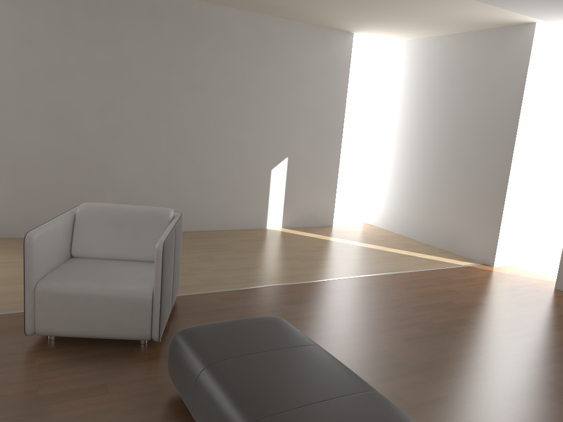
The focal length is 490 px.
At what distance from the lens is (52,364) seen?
8.56ft

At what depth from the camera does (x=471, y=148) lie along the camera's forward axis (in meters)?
5.65

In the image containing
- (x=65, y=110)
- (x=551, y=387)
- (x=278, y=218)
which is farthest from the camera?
(x=278, y=218)

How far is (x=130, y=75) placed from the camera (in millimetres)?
5124

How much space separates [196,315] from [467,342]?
1886 mm

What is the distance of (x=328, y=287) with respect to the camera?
4237 millimetres

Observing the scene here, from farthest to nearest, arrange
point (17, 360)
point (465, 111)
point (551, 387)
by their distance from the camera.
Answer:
1. point (465, 111)
2. point (551, 387)
3. point (17, 360)

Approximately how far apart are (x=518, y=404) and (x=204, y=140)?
4.18 metres

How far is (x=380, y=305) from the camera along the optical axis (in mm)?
3926

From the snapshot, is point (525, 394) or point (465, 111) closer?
point (525, 394)

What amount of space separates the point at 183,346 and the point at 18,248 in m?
3.06

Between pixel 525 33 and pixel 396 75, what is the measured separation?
190 cm

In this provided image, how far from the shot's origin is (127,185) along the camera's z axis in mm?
5343

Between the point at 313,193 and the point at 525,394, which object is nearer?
the point at 525,394

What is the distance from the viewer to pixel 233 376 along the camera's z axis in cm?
200

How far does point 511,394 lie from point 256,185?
13.1ft

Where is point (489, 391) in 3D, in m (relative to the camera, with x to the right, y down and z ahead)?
(1.16, 1.01, 2.73)

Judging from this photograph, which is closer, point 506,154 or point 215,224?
point 506,154

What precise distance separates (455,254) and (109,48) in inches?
177

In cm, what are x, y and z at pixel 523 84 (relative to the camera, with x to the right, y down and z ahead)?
(252, -131, 507)

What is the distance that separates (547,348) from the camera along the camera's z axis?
3388mm

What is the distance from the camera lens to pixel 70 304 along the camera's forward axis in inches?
108

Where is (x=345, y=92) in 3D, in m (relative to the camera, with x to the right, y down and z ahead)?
(0.85, -1.58, 6.50)
